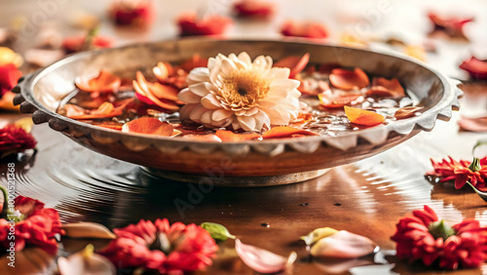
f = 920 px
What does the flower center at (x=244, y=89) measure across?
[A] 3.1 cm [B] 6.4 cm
A
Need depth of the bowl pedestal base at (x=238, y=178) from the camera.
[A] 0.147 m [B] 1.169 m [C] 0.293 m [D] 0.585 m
D
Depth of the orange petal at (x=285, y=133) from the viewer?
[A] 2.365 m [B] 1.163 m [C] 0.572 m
C
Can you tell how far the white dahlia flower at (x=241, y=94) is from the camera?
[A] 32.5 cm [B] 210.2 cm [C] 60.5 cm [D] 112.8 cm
C
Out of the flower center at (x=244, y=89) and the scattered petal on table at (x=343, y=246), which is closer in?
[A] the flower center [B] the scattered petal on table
B
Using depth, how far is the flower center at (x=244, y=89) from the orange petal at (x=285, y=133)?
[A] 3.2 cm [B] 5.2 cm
B
